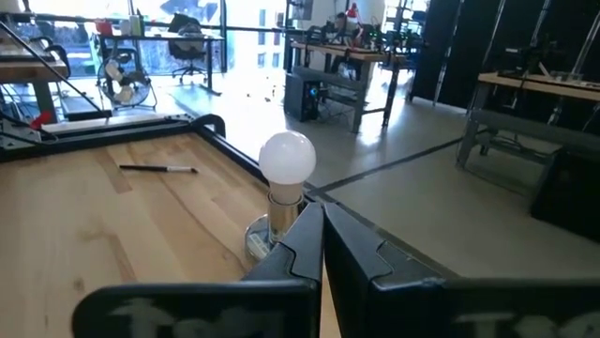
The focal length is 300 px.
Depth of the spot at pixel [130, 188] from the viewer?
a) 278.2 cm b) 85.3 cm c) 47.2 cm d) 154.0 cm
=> c)
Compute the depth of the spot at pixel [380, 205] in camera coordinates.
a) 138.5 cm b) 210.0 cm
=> b)
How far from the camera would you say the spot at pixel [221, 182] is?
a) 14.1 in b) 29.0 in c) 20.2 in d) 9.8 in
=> c)
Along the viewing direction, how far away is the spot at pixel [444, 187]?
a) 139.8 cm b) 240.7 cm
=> b)
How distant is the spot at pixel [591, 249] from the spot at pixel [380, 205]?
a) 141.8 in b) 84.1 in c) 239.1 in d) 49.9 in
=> d)
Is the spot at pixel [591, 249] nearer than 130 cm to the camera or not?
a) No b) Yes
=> a)
